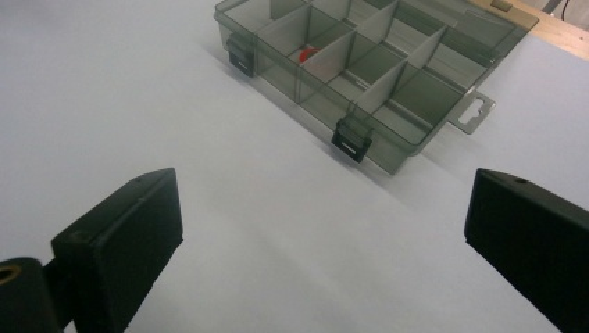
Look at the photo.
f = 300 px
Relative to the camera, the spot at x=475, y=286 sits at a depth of 184 mm.
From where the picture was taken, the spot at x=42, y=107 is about 235 mm away.
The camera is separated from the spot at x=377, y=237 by 196 mm.
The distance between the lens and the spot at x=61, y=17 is 291 mm.
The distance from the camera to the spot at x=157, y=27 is 292 mm.
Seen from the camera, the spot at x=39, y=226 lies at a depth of 187 mm.
